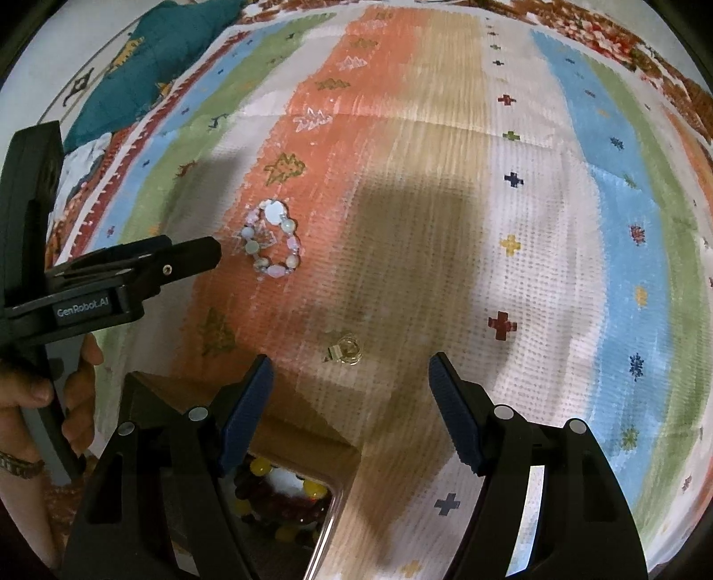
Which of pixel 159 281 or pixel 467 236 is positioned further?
pixel 467 236

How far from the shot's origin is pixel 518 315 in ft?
0.497

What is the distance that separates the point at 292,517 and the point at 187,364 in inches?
5.48

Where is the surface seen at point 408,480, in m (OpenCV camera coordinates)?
(0.032, 0.110, 0.131)

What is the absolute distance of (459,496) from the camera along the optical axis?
0.393 feet

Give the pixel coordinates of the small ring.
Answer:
(345, 349)

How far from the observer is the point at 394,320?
0.546ft

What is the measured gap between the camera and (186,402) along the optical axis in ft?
0.381

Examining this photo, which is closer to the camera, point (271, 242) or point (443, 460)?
point (443, 460)

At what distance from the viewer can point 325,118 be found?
229mm

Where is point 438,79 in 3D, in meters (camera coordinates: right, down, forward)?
(0.092, -0.235, 0.225)

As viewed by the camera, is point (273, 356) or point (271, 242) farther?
point (271, 242)

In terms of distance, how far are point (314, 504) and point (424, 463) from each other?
74mm

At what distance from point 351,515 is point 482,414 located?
0.123m

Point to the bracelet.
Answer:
(272, 246)

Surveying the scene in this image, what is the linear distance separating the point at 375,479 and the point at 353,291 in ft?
0.397

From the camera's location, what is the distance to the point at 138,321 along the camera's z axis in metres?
0.202

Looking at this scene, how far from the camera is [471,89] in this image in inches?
8.39

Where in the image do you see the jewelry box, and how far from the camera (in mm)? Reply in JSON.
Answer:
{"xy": [307, 459], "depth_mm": 107}

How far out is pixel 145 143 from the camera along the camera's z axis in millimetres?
310
